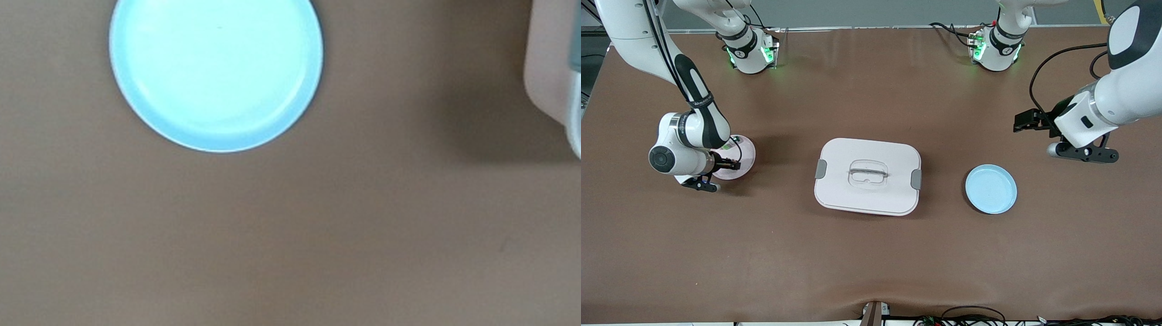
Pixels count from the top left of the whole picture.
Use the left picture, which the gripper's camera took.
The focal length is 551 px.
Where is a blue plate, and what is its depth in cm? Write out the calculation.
Location: (217, 45)
Opposite edges: (109, 47), (322, 47)
Size in the image = 322 - 109 = 213 px
True size ≈ 18.7 cm
Distance from the camera = focal length · true size / size in the image = 551 · 18.7 / 213 = 48.4 cm
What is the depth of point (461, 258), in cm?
62.2
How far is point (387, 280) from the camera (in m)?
0.619
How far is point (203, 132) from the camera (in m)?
0.524
